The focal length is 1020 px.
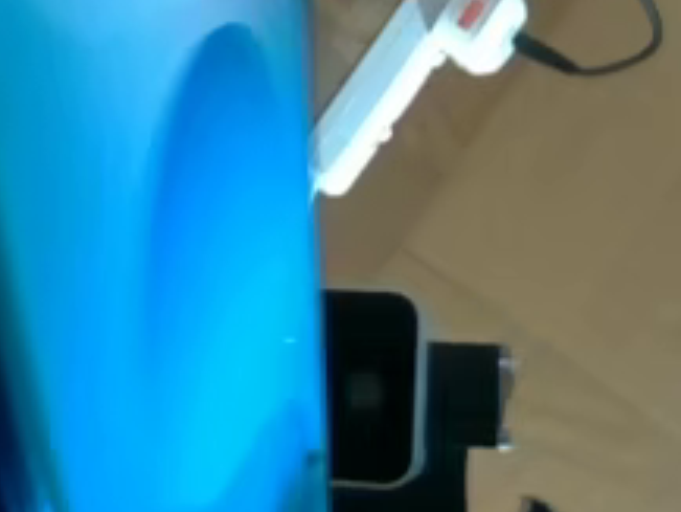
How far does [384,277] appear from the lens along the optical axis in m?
1.03

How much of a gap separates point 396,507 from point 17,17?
0.575 ft

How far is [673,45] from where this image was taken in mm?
986

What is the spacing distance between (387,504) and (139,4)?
161 mm

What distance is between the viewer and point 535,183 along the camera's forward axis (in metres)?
1.00

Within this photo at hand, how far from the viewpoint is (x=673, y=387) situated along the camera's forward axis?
0.95 meters

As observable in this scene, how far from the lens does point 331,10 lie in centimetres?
49.6

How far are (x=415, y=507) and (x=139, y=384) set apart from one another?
5.77 inches

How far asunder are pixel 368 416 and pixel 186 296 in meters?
0.14

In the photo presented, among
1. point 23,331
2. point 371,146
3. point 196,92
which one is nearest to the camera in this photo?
point 23,331

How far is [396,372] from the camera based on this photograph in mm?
220

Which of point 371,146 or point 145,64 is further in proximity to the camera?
point 371,146

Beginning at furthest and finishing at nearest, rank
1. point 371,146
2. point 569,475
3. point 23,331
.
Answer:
point 569,475
point 371,146
point 23,331

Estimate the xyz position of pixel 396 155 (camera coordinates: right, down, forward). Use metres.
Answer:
(0.042, -0.078, 0.790)

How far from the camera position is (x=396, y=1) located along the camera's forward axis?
22.26 inches

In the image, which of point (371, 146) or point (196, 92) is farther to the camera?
point (371, 146)

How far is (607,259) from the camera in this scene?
0.98 m

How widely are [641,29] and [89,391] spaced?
3.264 feet

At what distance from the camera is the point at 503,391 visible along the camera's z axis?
0.743 feet

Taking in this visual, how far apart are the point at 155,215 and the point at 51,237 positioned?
0.66 inches

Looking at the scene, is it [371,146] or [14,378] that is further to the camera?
[371,146]

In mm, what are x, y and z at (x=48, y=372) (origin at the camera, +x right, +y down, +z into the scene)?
(-19, 7, 64)

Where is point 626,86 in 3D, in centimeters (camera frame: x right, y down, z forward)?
(27.1, -16.3, 99.2)
